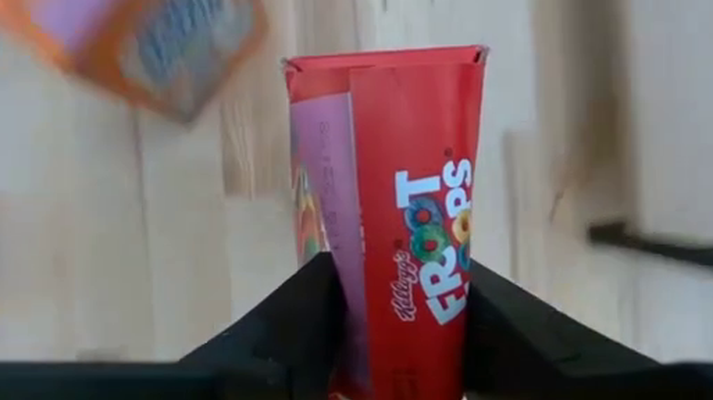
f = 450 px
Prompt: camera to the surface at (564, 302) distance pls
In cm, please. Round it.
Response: 24

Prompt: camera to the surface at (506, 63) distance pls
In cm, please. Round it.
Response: 24

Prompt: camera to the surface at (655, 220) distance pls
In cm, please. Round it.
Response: 24

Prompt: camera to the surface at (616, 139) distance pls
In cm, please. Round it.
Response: 24

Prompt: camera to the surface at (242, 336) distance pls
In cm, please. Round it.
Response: 7

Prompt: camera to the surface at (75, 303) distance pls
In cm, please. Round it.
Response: 24

